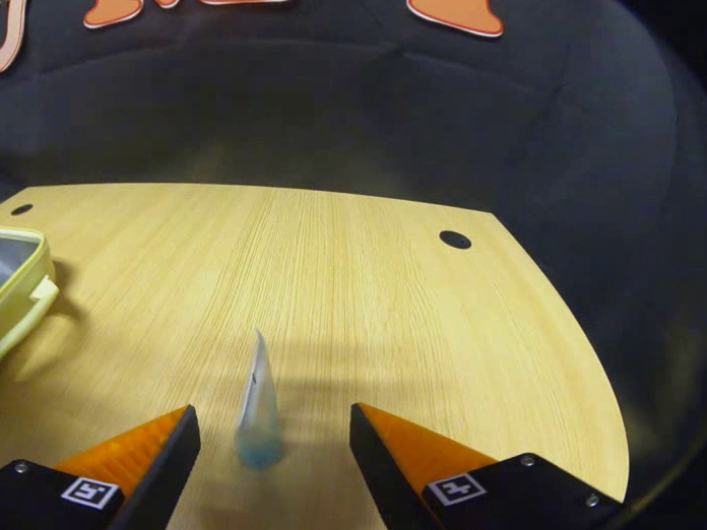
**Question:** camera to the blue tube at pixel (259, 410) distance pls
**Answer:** ~22.4 cm

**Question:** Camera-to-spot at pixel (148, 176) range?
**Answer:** ~53.1 cm

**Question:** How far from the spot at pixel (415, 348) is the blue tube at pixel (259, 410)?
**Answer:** ~16.0 cm

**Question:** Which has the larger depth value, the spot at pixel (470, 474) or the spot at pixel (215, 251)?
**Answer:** The spot at pixel (215, 251)

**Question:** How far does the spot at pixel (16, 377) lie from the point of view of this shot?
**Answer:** ~16.6 cm

